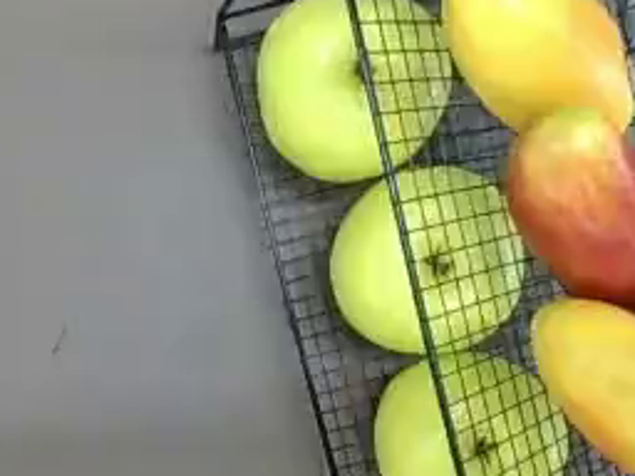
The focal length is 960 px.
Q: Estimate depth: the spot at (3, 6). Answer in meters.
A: 0.624 m
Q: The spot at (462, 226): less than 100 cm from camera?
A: yes
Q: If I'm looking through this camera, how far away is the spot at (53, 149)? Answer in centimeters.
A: 62.1 cm
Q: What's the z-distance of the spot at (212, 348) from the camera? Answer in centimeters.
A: 62.3 cm
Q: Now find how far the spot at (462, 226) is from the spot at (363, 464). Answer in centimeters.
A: 18.0 cm
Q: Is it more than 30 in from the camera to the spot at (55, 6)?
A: no
